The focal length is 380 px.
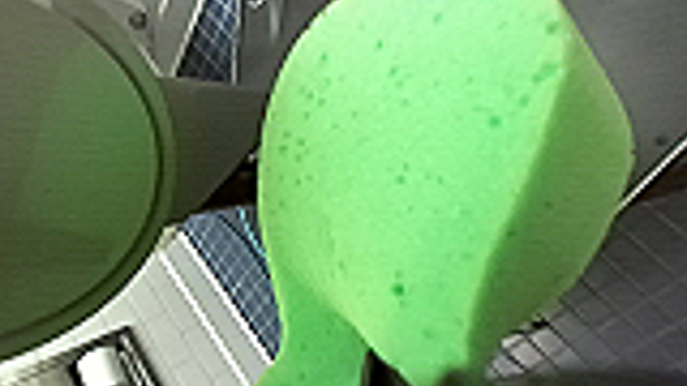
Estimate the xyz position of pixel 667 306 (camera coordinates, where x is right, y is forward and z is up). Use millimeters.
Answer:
(497, 577, -175)

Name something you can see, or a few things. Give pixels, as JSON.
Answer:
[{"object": "sponge", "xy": [440, 177]}]

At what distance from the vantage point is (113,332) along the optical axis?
3.264 ft

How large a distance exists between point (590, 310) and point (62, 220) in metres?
0.744

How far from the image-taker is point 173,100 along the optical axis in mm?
188

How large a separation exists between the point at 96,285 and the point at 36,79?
0.236 feet

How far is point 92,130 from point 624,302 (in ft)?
2.450

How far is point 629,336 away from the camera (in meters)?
0.607

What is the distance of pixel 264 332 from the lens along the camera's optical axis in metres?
1.131

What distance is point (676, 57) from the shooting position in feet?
1.122

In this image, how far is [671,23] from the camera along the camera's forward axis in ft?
1.126

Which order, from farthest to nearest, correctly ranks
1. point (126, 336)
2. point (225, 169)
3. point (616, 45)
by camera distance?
1. point (126, 336)
2. point (616, 45)
3. point (225, 169)

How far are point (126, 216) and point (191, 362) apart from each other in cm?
107.0

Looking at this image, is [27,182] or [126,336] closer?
[27,182]

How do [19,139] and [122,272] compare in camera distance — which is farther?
[122,272]

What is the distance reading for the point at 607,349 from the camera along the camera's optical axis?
62.6 centimetres

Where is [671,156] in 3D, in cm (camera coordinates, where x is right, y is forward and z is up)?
(30.2, 34.7, 3.4)

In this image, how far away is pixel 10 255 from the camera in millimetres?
113
